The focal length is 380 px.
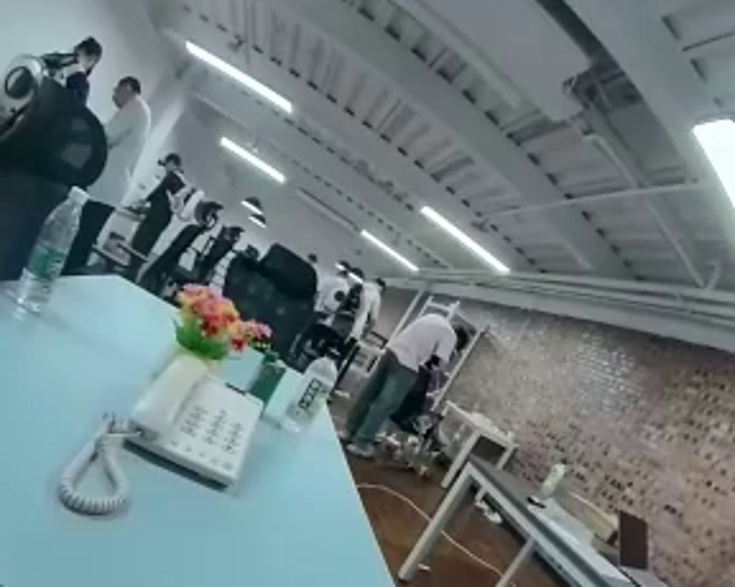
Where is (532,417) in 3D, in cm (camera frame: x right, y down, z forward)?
(170.7, 125.0, 361.4)

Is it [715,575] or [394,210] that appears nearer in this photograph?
[715,575]

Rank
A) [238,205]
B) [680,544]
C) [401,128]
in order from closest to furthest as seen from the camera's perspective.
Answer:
1. [680,544]
2. [401,128]
3. [238,205]

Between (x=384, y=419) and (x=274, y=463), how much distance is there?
113.41 inches

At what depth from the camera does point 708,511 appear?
163.7cm

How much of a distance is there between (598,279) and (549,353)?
1.03m

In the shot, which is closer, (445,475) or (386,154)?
(445,475)

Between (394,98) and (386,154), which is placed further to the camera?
(386,154)

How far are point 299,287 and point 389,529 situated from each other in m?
1.52

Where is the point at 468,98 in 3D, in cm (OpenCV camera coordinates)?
(74.6, -162.4, 308.5)

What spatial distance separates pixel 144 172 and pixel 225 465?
509.8cm

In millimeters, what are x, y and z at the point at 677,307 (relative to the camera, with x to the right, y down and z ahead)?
(2435, -30, 2498)

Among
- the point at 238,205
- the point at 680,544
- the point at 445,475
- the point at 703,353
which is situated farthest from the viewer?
the point at 238,205

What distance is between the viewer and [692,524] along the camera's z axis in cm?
166.9

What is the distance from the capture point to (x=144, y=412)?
1.468 ft

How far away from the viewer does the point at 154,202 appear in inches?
152.24

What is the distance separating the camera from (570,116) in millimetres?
2032

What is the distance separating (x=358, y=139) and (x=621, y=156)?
3.09 m

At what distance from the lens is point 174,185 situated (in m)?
3.89

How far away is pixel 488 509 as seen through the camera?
10.332ft

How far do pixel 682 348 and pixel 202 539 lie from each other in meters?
3.65

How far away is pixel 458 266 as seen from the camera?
5.47 metres

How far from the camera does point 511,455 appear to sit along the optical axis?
11.580 ft
